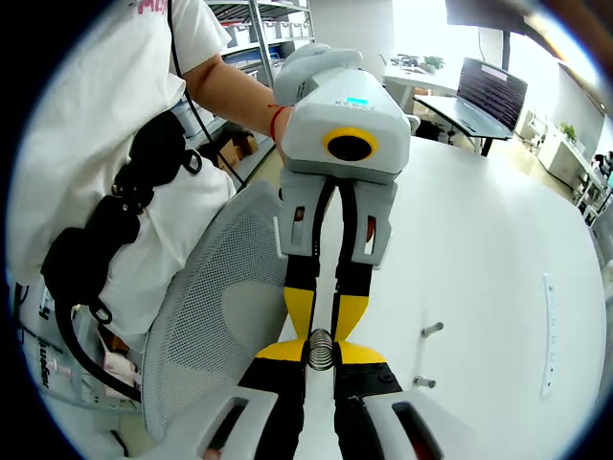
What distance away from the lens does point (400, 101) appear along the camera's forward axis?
144.1 centimetres

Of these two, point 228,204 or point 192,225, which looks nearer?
point 192,225

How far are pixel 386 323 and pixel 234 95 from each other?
39.0 cm

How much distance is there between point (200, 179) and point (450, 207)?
485 millimetres

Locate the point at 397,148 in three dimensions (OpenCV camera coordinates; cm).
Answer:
(4.0, -4.8, 8.7)

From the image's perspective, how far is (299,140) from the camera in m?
0.095

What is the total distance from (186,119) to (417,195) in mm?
1310

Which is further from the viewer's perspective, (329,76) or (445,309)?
(445,309)

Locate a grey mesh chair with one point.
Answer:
(212, 327)

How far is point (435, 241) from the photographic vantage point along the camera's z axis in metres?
0.348

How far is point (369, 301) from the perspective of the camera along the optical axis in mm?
309

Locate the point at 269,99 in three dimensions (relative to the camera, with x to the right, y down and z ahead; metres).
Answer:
(-0.056, -0.172, 0.191)

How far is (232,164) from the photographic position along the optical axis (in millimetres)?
1529

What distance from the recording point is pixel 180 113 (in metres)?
0.832

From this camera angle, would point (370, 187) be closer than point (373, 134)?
No

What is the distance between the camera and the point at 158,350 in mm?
173

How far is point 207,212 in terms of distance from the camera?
0.240m

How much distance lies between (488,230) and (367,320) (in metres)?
0.350
